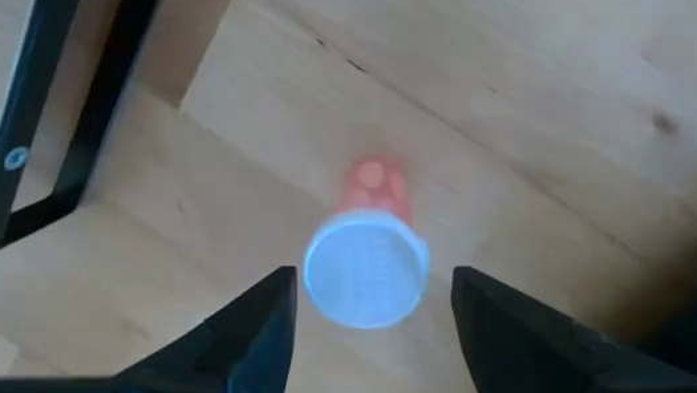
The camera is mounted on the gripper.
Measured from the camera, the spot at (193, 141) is 6.0 inches away.
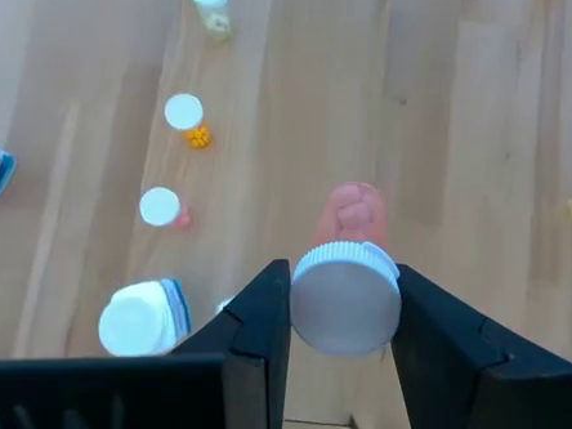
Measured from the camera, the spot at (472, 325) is 2.7 inches away.
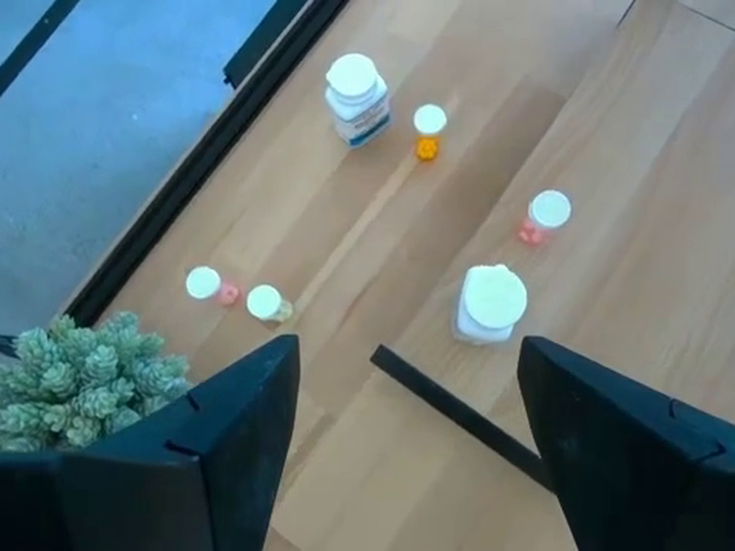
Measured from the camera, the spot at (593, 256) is 15.8 inches away.
